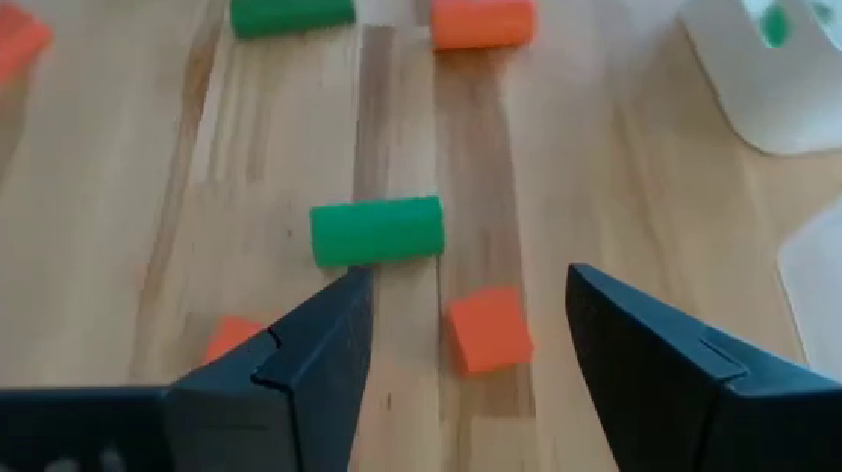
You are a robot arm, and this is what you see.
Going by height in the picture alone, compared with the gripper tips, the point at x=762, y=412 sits lower.
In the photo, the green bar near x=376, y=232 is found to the left of the gripper.
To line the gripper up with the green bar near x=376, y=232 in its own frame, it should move 0.035 meters left and 0.038 meters down.
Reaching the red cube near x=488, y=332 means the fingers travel 0.015 meters right, 0.070 meters down and 0.081 meters forward.
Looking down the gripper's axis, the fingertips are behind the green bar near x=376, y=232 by 0.114 meters.
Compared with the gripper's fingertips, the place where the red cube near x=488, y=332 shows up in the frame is lower.
